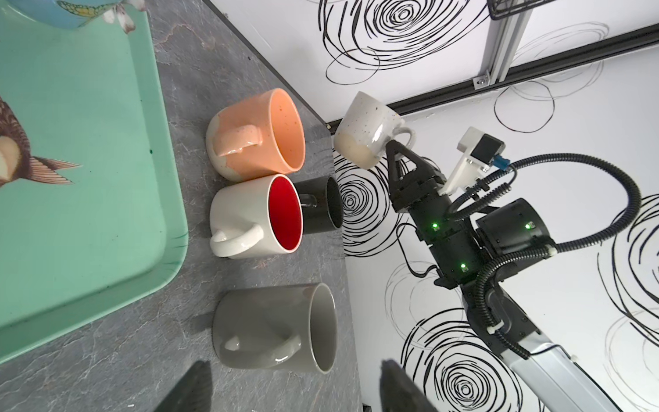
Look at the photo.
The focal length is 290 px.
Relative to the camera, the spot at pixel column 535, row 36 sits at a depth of 653 millimetres.
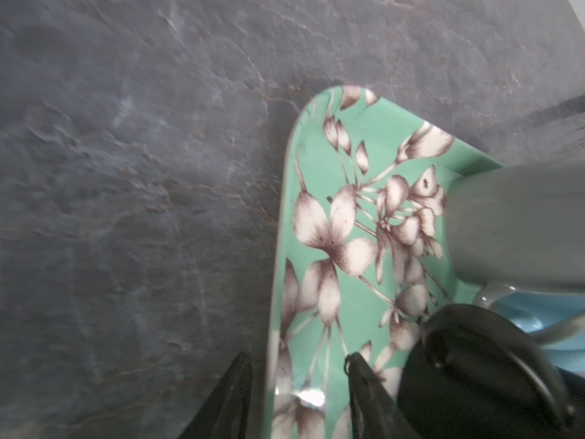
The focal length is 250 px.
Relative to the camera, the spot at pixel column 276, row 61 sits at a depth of 118 millimetres.
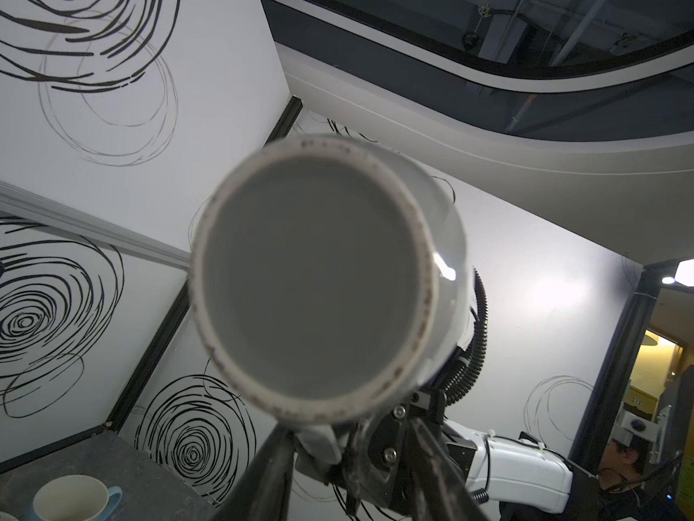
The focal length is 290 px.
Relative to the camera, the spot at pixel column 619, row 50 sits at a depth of 1660 millimetres.
